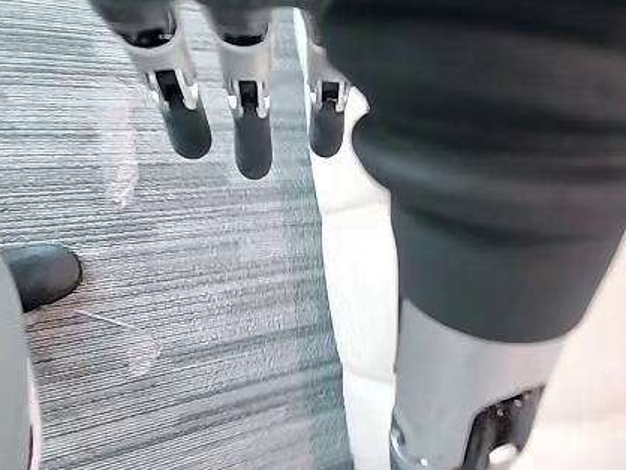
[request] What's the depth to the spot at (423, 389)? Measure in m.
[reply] 0.075 meters.
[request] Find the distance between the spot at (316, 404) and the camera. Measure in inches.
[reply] 24.3 inches.
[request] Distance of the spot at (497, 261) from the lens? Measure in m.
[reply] 0.062 meters.
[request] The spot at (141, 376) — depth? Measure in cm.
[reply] 54.8 centimeters.
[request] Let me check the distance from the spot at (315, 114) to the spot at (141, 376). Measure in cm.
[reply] 48.7 centimeters.
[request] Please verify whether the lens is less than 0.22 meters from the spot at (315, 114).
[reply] Yes.
